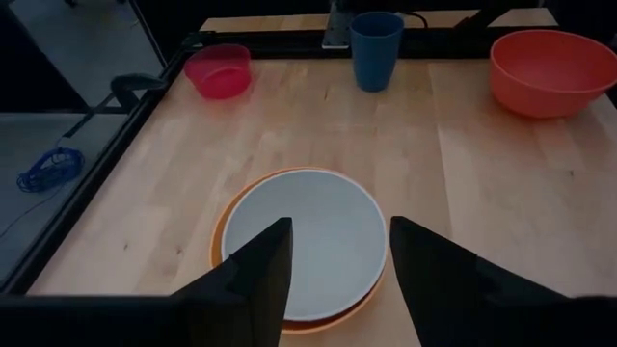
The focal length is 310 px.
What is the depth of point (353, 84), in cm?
54.3
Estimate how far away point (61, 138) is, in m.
1.82
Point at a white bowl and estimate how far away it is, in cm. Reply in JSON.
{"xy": [331, 207], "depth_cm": 31.8}
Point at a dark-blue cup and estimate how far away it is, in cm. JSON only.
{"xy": [378, 27], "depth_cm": 48.4}
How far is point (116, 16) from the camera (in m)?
2.71
